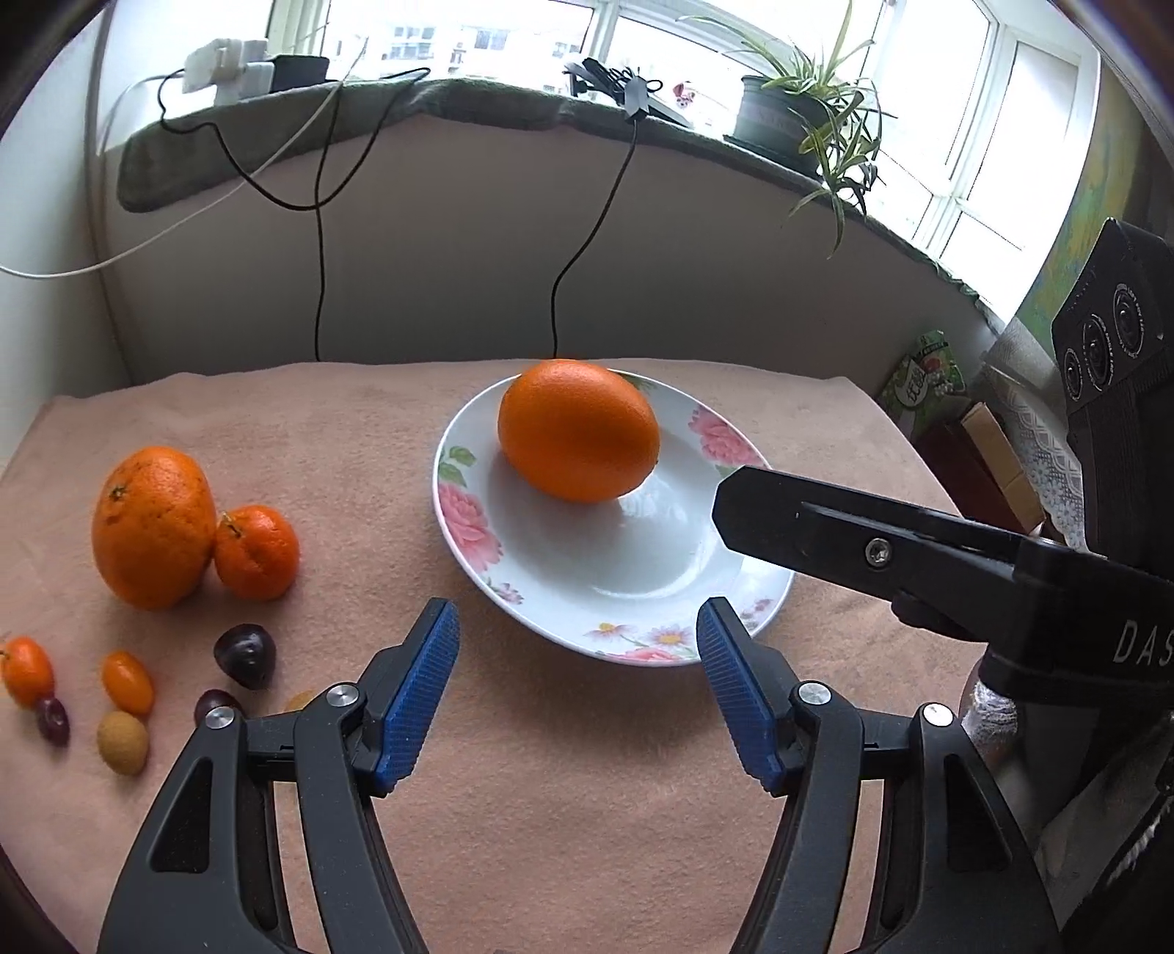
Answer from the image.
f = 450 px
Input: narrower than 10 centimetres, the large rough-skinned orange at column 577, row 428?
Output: Yes
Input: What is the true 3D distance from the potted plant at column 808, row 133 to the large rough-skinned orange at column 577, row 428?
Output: A string stretched from the potted plant at column 808, row 133 to the large rough-skinned orange at column 577, row 428 would measure 40.6 centimetres.
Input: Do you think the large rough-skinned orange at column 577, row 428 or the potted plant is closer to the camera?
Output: In the depth comparison of the large rough-skinned orange at column 577, row 428 and the potted plant, the closer one is the large rough-skinned orange.
